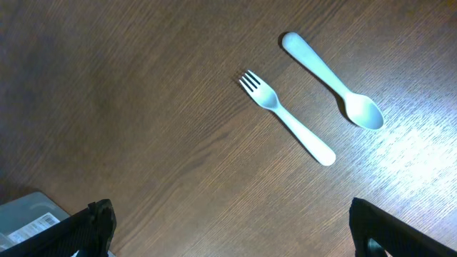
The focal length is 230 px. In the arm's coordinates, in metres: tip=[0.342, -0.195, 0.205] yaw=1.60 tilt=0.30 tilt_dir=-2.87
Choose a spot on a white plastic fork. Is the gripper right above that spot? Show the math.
White plastic fork: at (262, 93)
Going straight down, the gripper lands at: (239, 132)
Offset right in the image: about 0.028 m
Offset up in the image: about 0.049 m
Image right, in the arm's axes = (cos(yaw), sin(yaw)) = (cos(1.60), sin(1.60)) = (-0.029, 1.000)
Image up, in the arm's axes = (-sin(yaw), cos(yaw)) = (-1.000, -0.029)
Move = offset right * image right + offset up * image up = 0.028 * (-0.029, 1.000) + 0.049 * (-1.000, -0.029) = (-0.050, 0.027) m
Goal = tip + move = (0.342, -0.195) + (-0.050, 0.027) = (0.292, -0.168) m
Length of the move = sqrt((-0.050)^2 + 0.027^2) = 0.057 m
Lined up (within 0.02 m)? 0.057 >= 0.02, so no
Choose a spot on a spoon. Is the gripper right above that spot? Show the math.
Spoon: at (364, 113)
Going straight down, the gripper lands at: (239, 132)
Offset right in the image: about 0.154 m
Offset up in the image: about 0.028 m
Image right, in the arm's axes = (cos(yaw), sin(yaw)) = (cos(1.60), sin(1.60)) = (-0.029, 1.000)
Image up, in the arm's axes = (-sin(yaw), cos(yaw)) = (-1.000, -0.029)
Move = offset right * image right + offset up * image up = 0.154 * (-0.029, 1.000) + 0.028 * (-1.000, -0.029) = (-0.032, 0.153) m
Goal = tip + move = (0.342, -0.195) + (-0.032, 0.153) = (0.310, -0.042) m
Length of the move = sqrt((-0.032)^2 + 0.153^2) = 0.156 m
Lined up (within 0.02 m)? 0.156 >= 0.02, so no
